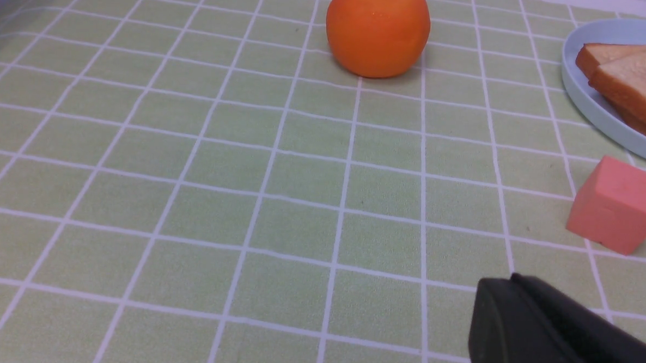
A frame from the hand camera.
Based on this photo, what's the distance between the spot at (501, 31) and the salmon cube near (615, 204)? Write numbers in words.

Two hundred twenty-seven millimetres

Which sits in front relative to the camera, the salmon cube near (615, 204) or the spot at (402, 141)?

The salmon cube near (615, 204)

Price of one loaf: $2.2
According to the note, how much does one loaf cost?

One loaf costs $2.2.

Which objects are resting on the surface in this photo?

Round orange object, plate of bread, pinkish-red block

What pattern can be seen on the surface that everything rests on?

It has a grid of pale lines, like square tiles.

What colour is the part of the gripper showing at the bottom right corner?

Black or very dark

